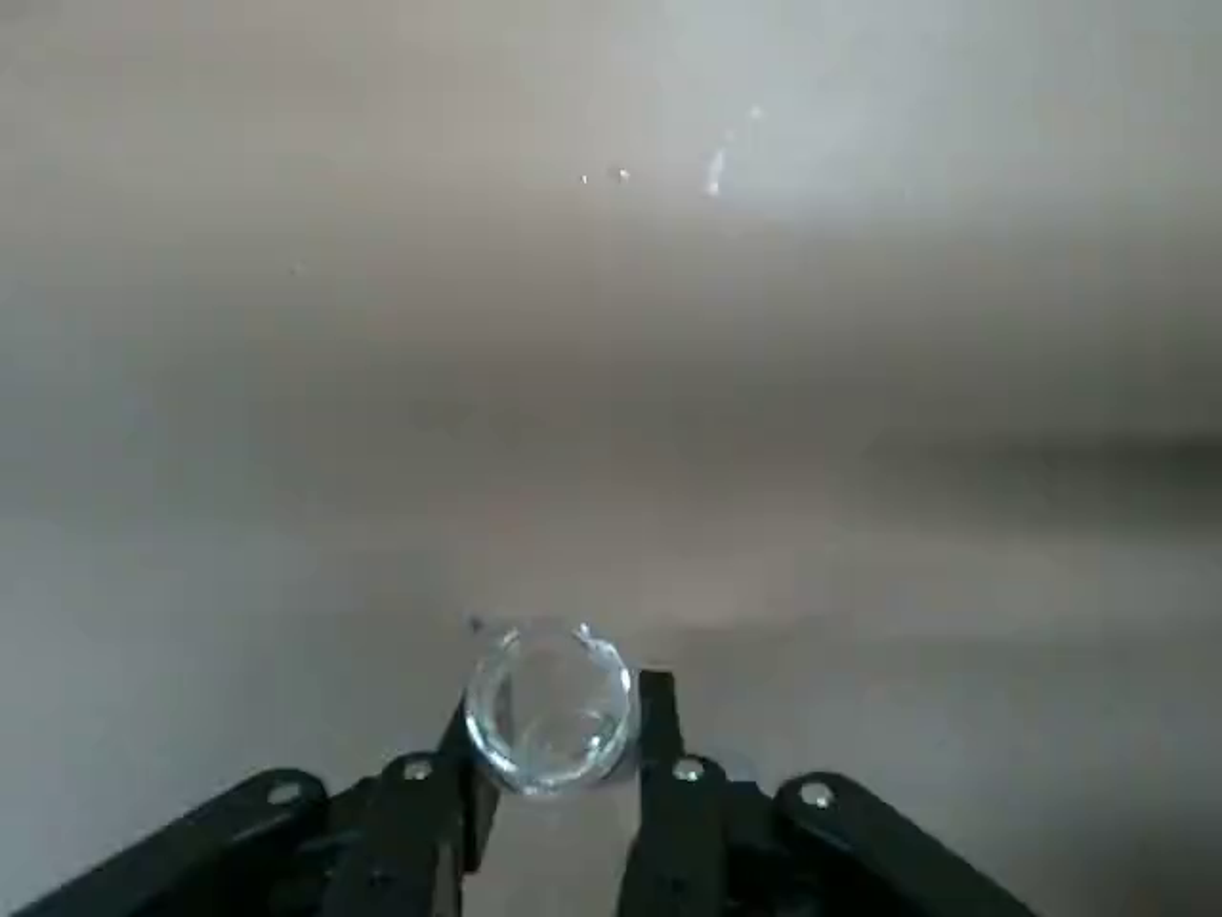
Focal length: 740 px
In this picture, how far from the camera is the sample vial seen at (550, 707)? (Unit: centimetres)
Depth: 12.7 cm.
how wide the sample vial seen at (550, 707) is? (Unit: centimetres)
Roughly 3.1 cm.
